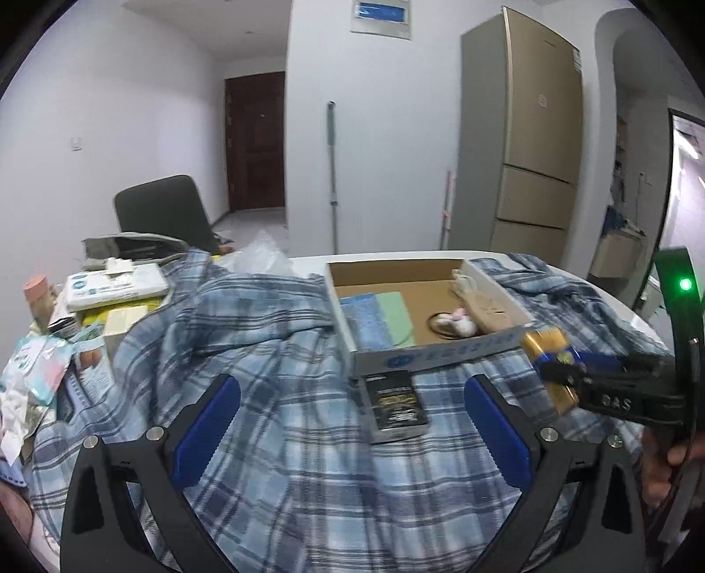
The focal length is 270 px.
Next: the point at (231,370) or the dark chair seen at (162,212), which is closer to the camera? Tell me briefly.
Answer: Pretty sure it's the point at (231,370).
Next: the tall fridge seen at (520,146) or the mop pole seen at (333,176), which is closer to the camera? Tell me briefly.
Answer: Pretty sure it's the tall fridge.
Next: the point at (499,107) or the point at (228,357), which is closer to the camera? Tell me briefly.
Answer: Pretty sure it's the point at (228,357).
